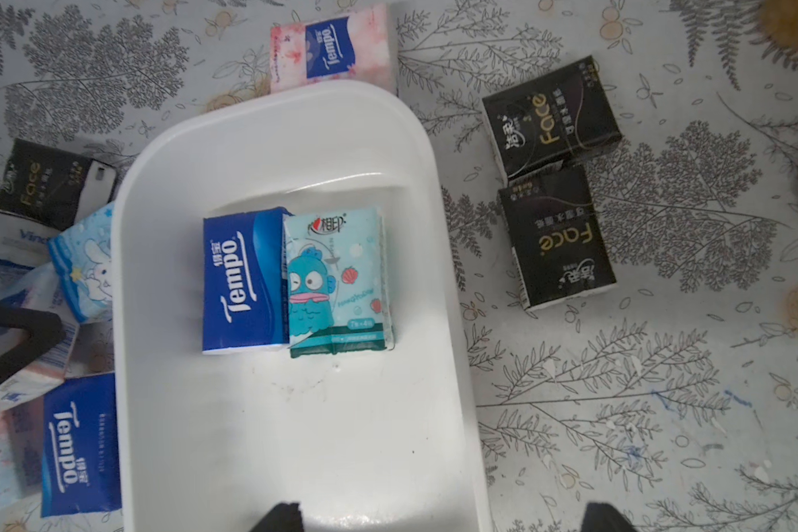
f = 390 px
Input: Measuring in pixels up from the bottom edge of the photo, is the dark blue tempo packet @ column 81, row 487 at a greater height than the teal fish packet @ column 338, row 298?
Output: no
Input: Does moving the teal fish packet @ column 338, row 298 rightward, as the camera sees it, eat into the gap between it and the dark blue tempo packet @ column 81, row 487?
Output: no
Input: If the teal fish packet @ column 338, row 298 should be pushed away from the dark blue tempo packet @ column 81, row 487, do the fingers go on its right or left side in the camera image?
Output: left
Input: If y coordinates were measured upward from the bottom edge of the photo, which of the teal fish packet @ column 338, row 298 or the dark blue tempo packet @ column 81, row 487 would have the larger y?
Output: the teal fish packet
